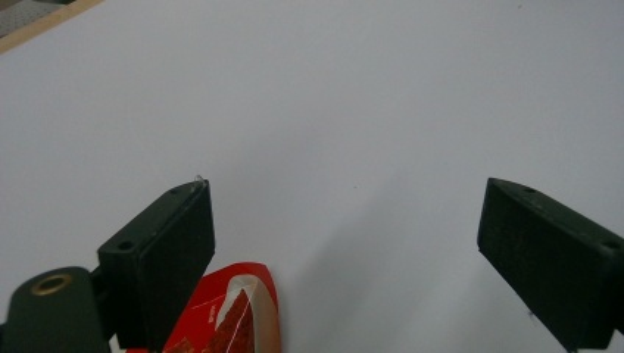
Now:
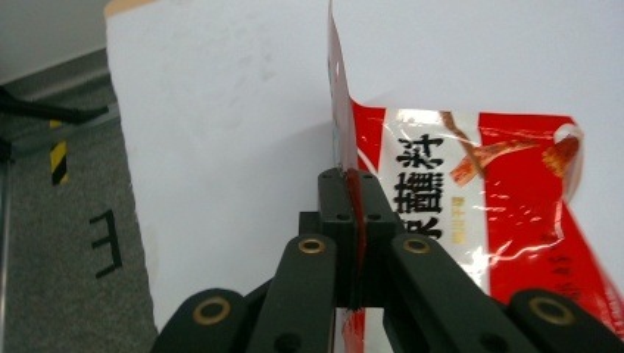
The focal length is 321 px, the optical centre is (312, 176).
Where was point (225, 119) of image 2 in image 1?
out of view
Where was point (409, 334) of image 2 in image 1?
on the gripper
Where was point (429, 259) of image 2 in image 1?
on the gripper
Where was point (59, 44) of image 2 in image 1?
out of view
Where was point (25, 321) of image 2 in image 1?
out of view
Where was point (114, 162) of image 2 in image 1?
out of view
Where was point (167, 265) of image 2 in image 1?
out of view
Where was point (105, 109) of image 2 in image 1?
out of view
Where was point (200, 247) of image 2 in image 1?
out of view
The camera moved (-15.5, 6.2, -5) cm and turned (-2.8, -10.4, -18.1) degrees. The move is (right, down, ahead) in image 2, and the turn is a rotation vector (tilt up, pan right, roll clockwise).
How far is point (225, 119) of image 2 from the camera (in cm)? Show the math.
Same point in image 1: out of view, so can't triangulate
Depth ≈ 24.4 cm
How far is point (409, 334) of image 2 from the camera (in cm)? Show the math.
Same point in image 1: it moves with the camera, so can't triangulate
Depth ≈ 6.6 cm
